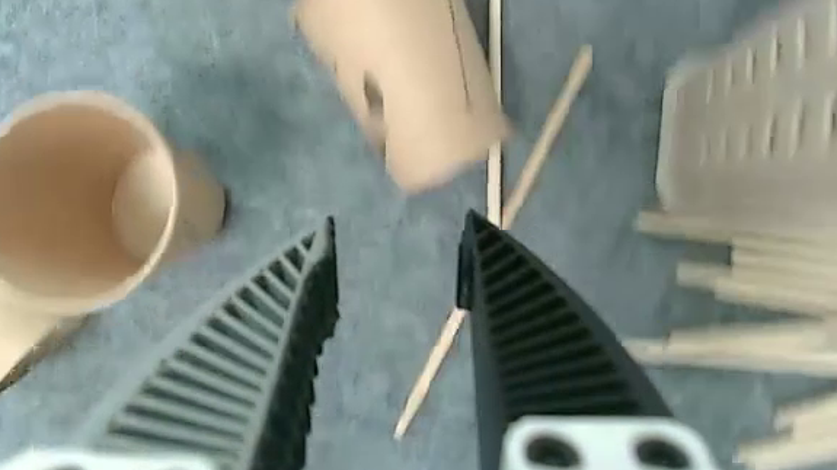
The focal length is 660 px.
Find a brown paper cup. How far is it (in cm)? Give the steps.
Pixel: (385, 18)
Edge pixels: (344, 98), (471, 22)
Size in pixels = sqrt((471 - 344)^2 + (98 - 22)^2) = 148 px
Actual size: about 6.0 cm
Depth = focal length * actual size / size in pixels = 660 * 6.0 / 148 = 26.8 cm
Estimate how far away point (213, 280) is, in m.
0.30
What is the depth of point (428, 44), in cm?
25.1
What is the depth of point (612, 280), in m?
0.30
